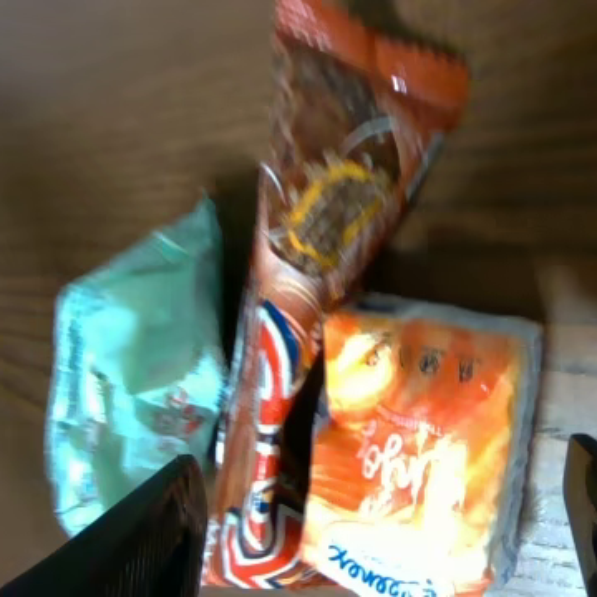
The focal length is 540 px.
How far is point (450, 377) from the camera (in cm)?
11.8
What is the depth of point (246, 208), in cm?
17.9
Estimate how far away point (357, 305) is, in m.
0.14
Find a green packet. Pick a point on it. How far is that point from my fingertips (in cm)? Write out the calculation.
Where the fingertips would meet: pixel (368, 494), depth ~ 9.5 cm
Green packet: pixel (136, 382), depth ~ 13.6 cm
Ahead = object depth - fingertip depth = 13.6 - 9.5 = 4.1 cm
Right of the fingertips ~ -5.9 cm
Down from the fingertips ~ -1.3 cm
Distance = sqrt(ahead**2 + right**2 + down**2) = sqrt(4.1**2 + (-5.9)**2 + (-1.3)**2) = 7.3 cm
